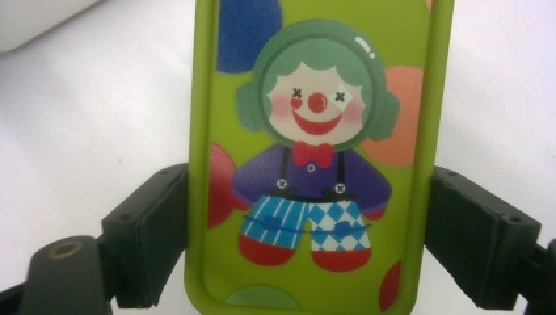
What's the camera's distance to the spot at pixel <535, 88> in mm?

193 millimeters

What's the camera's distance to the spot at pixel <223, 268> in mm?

84 millimeters

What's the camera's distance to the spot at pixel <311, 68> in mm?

77 millimeters

